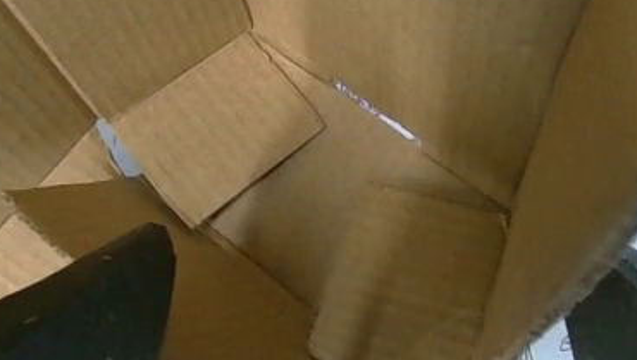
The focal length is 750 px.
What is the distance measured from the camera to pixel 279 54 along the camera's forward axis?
203 mm

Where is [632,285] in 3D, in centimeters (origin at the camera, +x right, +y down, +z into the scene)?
(4.6, 1.5, 10.7)

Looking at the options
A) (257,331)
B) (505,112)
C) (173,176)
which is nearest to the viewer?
(505,112)

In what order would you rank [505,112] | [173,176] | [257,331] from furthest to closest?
[173,176] > [257,331] > [505,112]

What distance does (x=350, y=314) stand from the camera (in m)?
0.164

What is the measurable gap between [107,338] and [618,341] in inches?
3.11

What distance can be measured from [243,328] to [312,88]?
0.222ft

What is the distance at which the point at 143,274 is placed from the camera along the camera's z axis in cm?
13.5

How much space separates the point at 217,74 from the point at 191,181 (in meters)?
0.030

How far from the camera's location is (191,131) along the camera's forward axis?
19.6cm

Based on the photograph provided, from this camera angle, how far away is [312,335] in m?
0.166

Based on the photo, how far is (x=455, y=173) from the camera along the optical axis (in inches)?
7.32

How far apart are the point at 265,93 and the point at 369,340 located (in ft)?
0.242

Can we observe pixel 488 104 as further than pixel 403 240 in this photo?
No

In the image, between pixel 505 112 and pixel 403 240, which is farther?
pixel 403 240

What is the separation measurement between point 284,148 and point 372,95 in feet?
0.091

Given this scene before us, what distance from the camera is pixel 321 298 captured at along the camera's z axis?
0.605ft

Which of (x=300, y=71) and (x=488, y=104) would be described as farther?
(x=300, y=71)

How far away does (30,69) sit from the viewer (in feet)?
0.536

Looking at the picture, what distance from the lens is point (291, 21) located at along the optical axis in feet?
0.605

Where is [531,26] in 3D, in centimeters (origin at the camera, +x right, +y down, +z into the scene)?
(3.5, -2.5, 12.0)

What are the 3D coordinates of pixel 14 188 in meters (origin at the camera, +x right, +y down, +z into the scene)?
(-0.073, 0.002, 0.185)

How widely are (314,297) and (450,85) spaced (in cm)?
6.5
